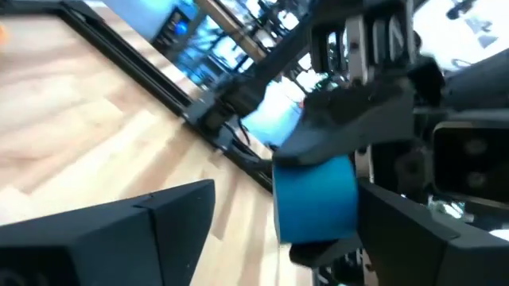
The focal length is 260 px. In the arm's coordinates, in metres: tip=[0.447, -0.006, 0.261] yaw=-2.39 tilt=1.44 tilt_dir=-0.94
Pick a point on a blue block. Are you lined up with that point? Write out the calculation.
Blue block: at (315, 190)
Where the gripper would land, going straight down: (280, 190)
Error right in the picture ≈ 0.005 m
Error up in the picture ≈ -0.008 m
Picture right, in the arm's axes = (cos(yaw), sin(yaw)) = (cos(-2.39), sin(-2.39)) = (-0.731, -0.683)
Picture up, in the arm's axes = (-sin(yaw), cos(yaw)) = (0.683, -0.731)
Move = error right × picture right + error up × picture up = 0.005 × (-0.731, -0.683) + (-0.008) × (0.683, -0.731) = (-0.009, 0.002) m
New position = tip + move = (0.447, -0.006) + (-0.009, 0.002) = (0.438, -0.004) m
Length of the move = √((-0.009)² + 0.002²) = 0.009 m
Lined up (within 0.02 m)? 0.009 < 0.02, so yes
